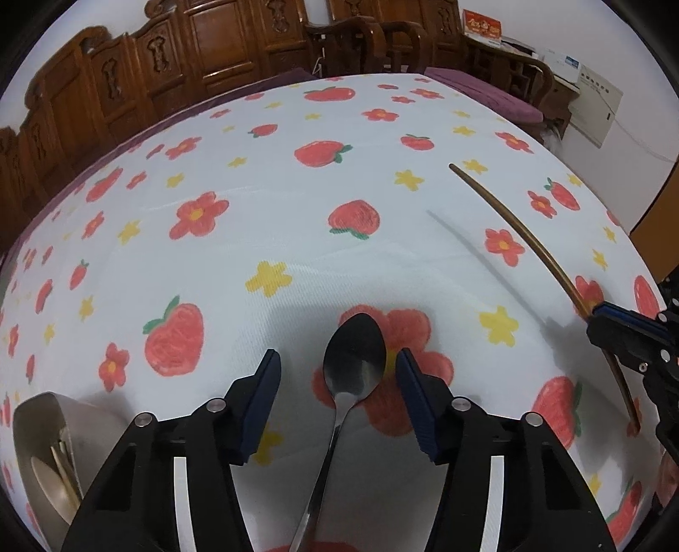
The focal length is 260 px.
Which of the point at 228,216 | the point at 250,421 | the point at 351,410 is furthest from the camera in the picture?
the point at 228,216

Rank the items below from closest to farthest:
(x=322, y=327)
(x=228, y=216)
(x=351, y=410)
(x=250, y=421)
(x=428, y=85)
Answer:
(x=250, y=421)
(x=351, y=410)
(x=322, y=327)
(x=228, y=216)
(x=428, y=85)

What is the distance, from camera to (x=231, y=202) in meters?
0.193

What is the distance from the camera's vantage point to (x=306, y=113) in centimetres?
27.9

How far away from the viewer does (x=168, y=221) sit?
0.189 metres

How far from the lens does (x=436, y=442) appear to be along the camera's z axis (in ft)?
0.211

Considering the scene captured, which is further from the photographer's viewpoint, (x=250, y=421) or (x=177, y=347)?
(x=177, y=347)

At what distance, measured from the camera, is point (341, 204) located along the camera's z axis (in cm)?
18.4

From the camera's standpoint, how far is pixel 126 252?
17.6 centimetres

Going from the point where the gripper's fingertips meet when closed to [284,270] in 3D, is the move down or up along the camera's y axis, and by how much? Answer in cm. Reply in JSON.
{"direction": "up", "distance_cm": 4.6}

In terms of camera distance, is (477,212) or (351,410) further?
(477,212)

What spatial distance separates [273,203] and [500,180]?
211 millimetres

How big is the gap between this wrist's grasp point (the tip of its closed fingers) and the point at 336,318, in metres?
0.021

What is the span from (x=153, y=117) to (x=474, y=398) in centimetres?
121.0

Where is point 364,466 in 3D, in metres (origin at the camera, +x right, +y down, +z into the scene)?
(0.012, 0.083, 0.102)

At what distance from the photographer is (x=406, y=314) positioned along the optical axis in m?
0.140

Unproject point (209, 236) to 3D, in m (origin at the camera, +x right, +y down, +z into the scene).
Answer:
(-0.097, -0.039, 0.176)

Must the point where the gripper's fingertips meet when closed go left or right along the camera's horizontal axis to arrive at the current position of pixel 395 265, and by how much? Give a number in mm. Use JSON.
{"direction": "right", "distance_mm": 34}

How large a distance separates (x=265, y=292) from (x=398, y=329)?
79mm

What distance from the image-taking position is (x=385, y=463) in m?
0.102

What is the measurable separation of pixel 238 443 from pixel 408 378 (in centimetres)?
6.8

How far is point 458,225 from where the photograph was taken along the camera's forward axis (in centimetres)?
17.2

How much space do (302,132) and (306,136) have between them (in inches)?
0.51

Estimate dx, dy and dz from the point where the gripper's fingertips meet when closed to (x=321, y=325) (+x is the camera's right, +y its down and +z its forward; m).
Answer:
(-0.009, -0.015, 0.008)

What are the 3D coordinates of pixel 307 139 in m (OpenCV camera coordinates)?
(-0.032, -0.155, 0.238)

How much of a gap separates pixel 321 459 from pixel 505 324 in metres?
0.127

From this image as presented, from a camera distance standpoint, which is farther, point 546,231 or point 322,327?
point 546,231
